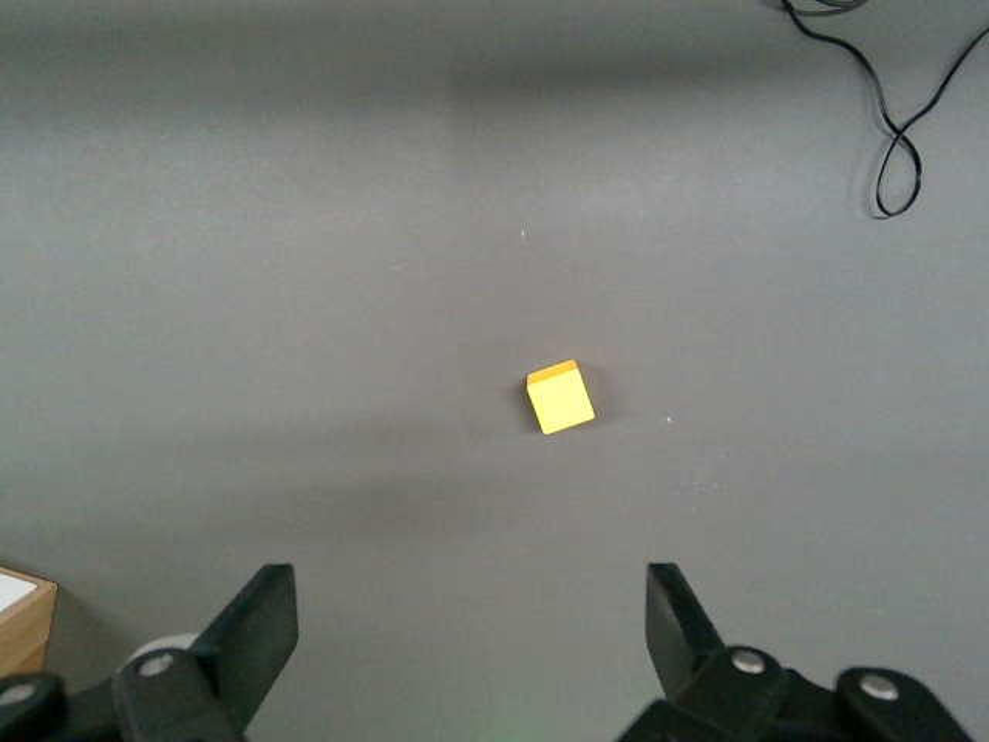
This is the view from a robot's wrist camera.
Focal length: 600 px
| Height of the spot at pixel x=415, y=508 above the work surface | 0 centimeters |
